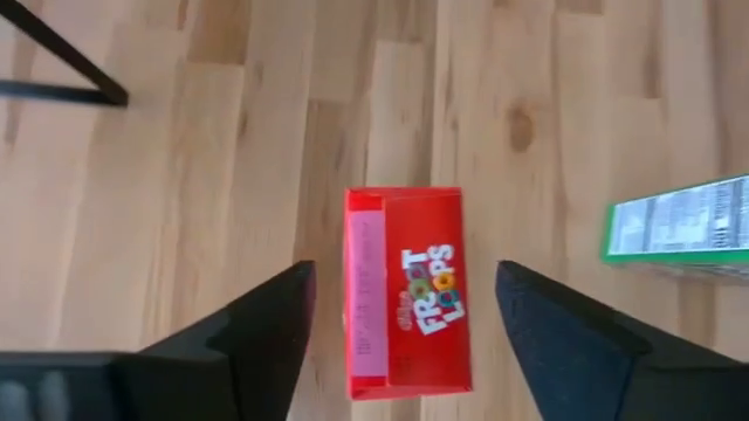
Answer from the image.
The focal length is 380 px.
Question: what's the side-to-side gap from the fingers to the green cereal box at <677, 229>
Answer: right: 16cm

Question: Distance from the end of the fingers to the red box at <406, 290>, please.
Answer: 2cm

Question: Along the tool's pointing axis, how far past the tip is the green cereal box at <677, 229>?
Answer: 10cm

